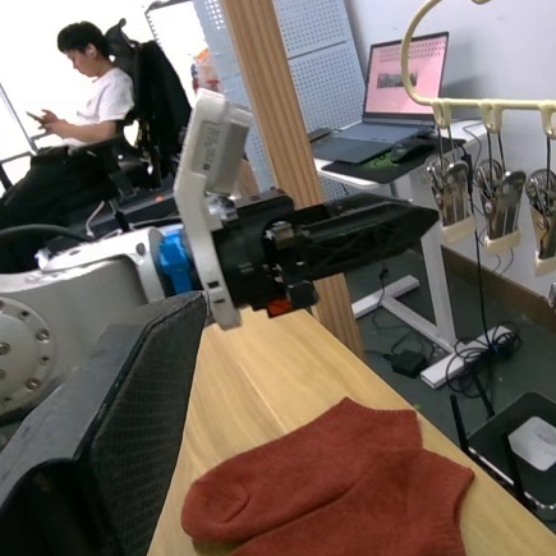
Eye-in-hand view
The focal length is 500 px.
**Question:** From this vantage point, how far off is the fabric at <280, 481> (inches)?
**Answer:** Close to 14.9 inches.

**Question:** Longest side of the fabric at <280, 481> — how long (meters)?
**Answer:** Best guess, 0.191 meters.

